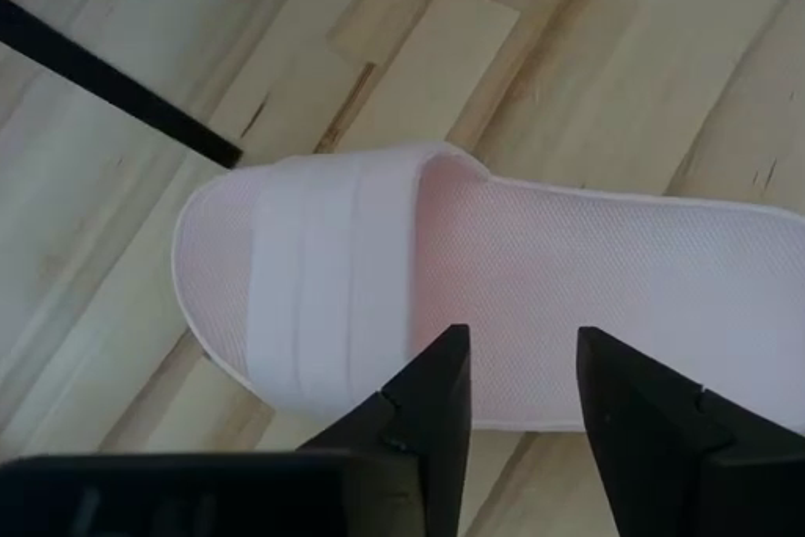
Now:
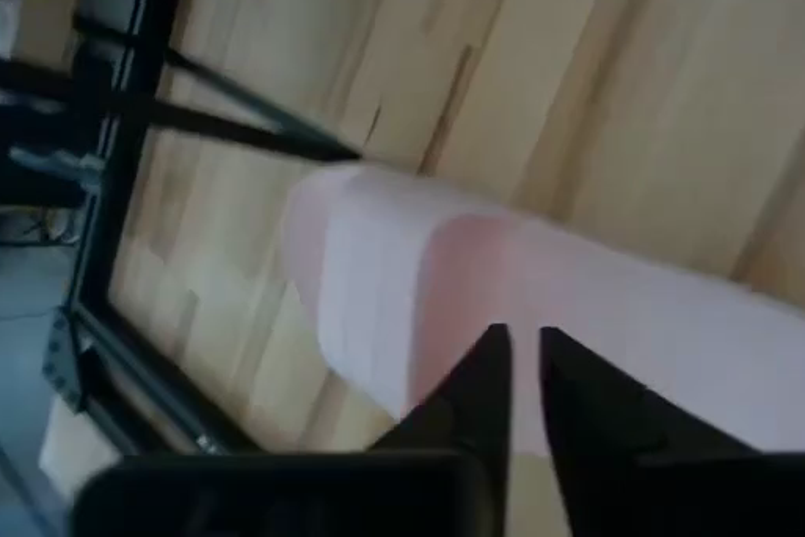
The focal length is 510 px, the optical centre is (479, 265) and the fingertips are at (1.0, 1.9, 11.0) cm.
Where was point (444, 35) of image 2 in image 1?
[347, 50]
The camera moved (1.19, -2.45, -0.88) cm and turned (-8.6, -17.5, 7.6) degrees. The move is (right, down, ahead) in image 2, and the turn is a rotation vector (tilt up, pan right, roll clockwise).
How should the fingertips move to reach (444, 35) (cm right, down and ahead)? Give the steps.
In image 1: (347, 50)
Lens distortion: small
With the camera's turn undone = (347, 50) rotated by (8.6, 17.5, -7.6) degrees = (468, -26)
Parallax in y = -26 - 35 = -61 px
Pixels from centre = -26 - 265 = -291 px
Depth = (focal length * move down - pixels from centre * move ahead) / parallax = (510 * (-2.45) - (-291) * (-0.88)) / (-61) = (-1249.5 - 256.08) / (-61) = -1505.58 / (-61) = 24.7 cm
Right of the camera = (x - centre x) * depth / focal length = (444 - 479) * 24.7 / 510 = -1.7 cm
Down from the camera = (y - centre y) * depth / focal length = (35 - 265) * 24.7 / 510 = -11.1 cm
From the fingertips = (right, down, depth) - fingertips = (-1.7, -11.1, 24.7) - (1.0, 1.9, 11.0) = (-2.7, -13.0, 13.7) cm
Between the fingers? no
